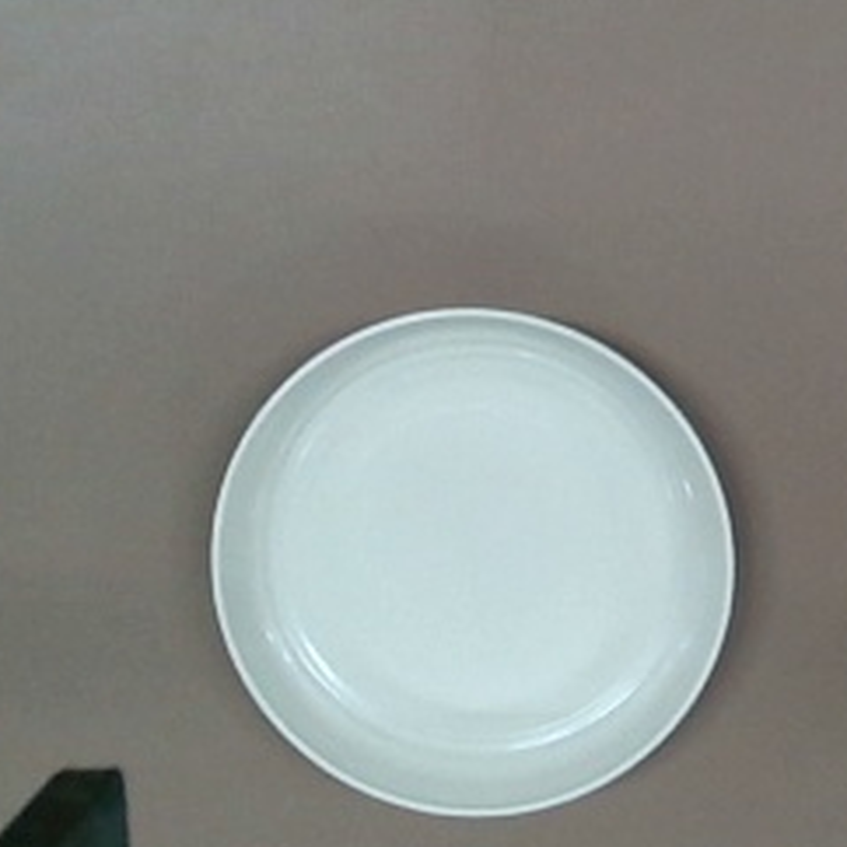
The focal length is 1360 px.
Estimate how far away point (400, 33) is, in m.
0.516
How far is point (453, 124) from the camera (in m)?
0.519
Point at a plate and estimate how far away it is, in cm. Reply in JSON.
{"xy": [474, 547], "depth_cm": 53.2}
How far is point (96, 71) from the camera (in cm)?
52.2
